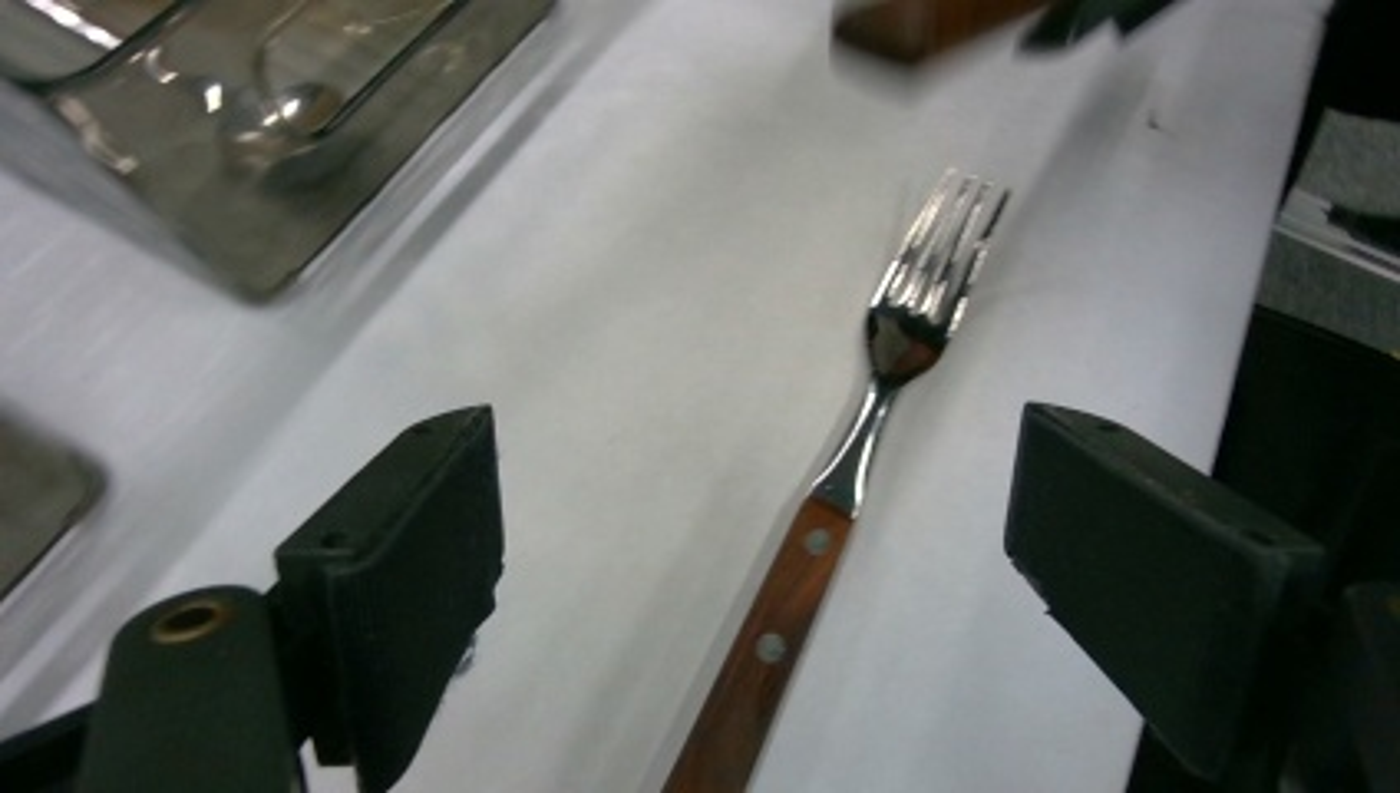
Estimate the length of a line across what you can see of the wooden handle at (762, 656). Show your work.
Physical span ≈ 1.4 cm
Endpoints: (733, 642), (790, 669)
Apparent span = √((790 − 733)² + (669 − 642)²) = 63 px
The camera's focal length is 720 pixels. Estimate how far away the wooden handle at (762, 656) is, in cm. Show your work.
Depth = focal length × physical span ÷ apparent span = 720 × 1.4 ÷ 63 = 16.0 cm
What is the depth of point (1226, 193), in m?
0.234
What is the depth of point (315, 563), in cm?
6.4
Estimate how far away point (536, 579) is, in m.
0.172
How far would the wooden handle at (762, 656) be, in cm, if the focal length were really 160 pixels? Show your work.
Depth = focal length × physical span ÷ apparent span = 160 × 1.4 ÷ 63 = 3.6 cm
